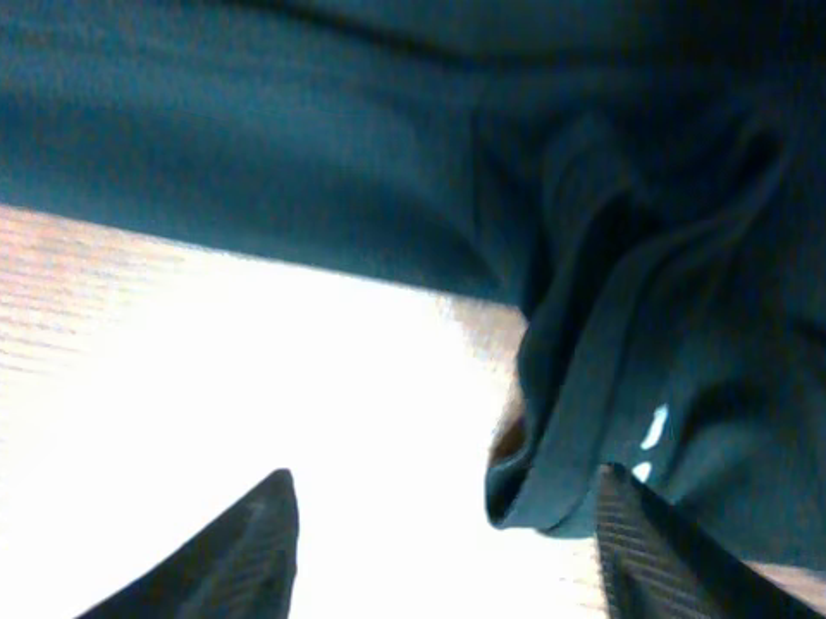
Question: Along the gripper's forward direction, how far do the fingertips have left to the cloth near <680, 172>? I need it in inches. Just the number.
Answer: 3.8

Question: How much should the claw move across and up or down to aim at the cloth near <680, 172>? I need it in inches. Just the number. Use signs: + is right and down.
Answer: 2.8, -1.5

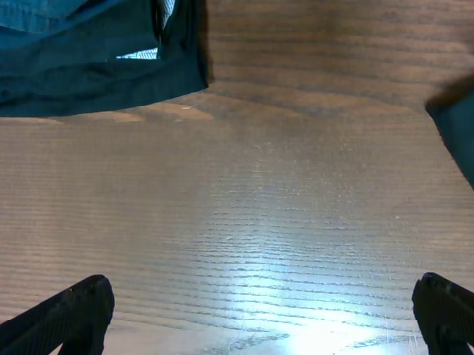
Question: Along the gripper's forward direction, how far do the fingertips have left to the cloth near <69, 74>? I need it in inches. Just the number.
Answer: 7.7

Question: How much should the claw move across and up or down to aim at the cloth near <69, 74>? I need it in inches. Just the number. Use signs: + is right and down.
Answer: -6.2, -1.4

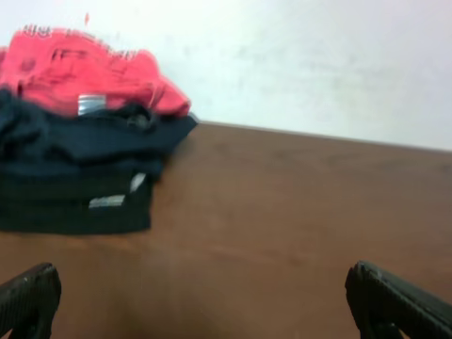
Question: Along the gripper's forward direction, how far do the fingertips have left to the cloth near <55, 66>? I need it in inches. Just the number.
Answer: 13.7

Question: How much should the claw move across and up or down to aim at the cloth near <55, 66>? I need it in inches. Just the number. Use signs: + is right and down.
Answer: -7.8, -0.7

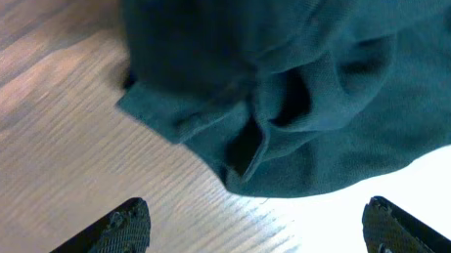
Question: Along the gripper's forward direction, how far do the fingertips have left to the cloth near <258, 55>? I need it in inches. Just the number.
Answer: 2.0

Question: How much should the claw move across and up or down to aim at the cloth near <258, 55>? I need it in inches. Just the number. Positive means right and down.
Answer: 0.0, -1.3

